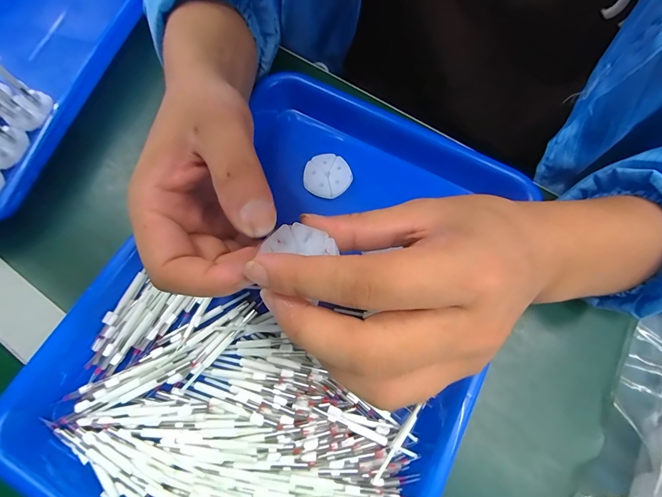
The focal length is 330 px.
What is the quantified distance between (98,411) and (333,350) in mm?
181

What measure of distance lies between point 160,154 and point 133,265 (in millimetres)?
102

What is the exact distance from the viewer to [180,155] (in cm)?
16.5

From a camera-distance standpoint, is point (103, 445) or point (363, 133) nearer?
point (103, 445)

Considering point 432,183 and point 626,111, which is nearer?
point 626,111

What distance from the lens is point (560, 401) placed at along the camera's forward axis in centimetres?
22.9

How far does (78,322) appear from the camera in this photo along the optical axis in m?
0.21

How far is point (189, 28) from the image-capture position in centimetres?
21.7

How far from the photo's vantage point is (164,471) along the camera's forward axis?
0.621 ft

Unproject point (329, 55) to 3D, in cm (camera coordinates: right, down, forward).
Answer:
(-0.2, -20.5, 34.5)

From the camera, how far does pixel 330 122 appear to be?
0.30 m

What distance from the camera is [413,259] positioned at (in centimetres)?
12.0

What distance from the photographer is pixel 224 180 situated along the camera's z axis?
14.2 cm

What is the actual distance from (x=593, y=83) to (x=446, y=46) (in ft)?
0.37

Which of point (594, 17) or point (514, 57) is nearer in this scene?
point (594, 17)

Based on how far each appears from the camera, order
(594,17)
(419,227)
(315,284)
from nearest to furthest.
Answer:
(315,284), (419,227), (594,17)

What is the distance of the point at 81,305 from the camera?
0.703ft

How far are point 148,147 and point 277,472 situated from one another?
191 mm

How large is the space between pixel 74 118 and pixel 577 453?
0.47 m

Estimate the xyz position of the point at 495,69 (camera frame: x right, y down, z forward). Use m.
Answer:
(0.129, -0.140, 0.254)

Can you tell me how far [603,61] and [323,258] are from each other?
21.0 cm

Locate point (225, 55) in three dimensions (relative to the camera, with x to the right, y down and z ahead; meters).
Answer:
(-0.072, -0.132, 0.223)

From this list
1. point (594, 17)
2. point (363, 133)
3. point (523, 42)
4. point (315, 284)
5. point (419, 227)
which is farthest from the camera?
point (363, 133)
